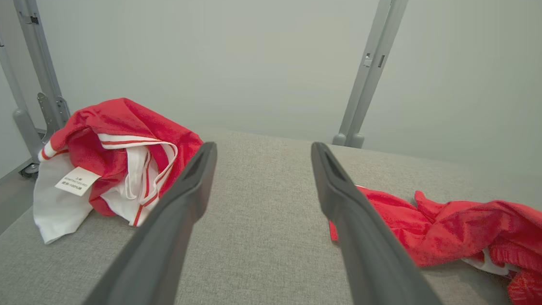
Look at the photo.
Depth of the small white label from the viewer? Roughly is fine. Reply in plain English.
Depth: 0.21 m.
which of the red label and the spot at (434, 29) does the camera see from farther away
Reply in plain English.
I don't see any red label in this image.
